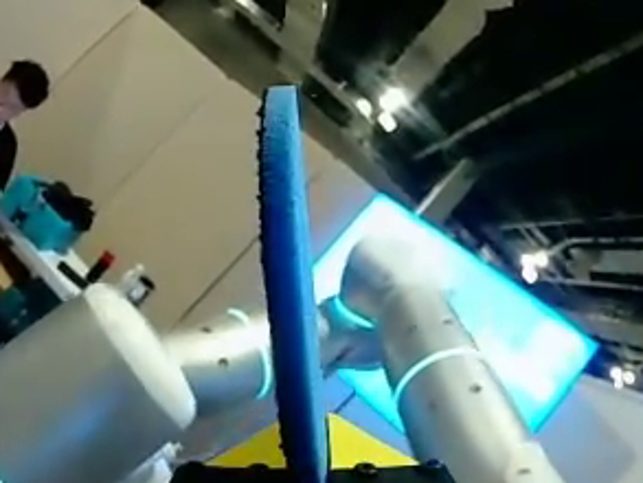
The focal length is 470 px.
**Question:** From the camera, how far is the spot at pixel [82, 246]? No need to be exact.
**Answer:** Approximately 2.1 meters.

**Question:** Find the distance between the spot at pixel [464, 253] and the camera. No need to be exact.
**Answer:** The spot at pixel [464, 253] sits about 1.6 meters away.

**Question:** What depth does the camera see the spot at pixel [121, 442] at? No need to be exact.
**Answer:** I'd estimate 0.2 meters.

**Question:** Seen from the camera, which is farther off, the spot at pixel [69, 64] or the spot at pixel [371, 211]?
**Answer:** Looks like the spot at pixel [69, 64].

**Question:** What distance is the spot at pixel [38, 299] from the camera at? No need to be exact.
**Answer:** 1.6 meters from the camera.

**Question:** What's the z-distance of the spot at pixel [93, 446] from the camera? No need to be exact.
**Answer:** It's roughly 0.2 meters from the lens.

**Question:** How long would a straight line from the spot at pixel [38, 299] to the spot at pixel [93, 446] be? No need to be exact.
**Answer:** I get 1.8 meters.

